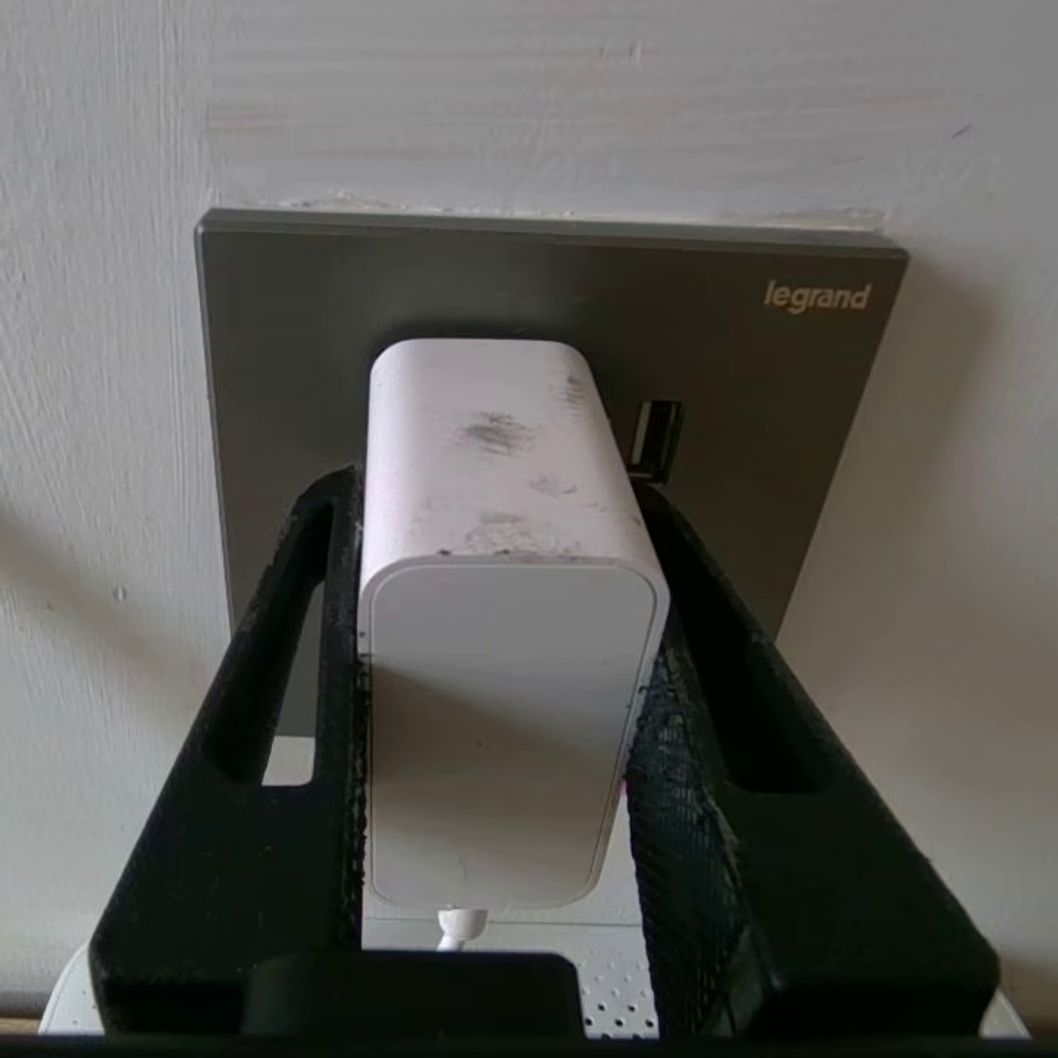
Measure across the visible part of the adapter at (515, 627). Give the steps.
True span: about 3.0 cm
Edges: (358, 621), (662, 634)
Span in the image = sqrt((662 - 358)^2 + (634 - 621)^2) = 304 px
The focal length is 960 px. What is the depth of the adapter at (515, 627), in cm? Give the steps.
Depth = focal length * true span / span in the image = 960 * 3.0 / 304 = 9.5 cm
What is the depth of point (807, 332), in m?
0.122
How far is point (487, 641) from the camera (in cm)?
9.6
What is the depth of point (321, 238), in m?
0.117
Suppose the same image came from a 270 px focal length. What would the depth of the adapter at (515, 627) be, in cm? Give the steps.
Depth = focal length * true span / span in the image = 270 * 3.0 / 304 = 2.7 cm
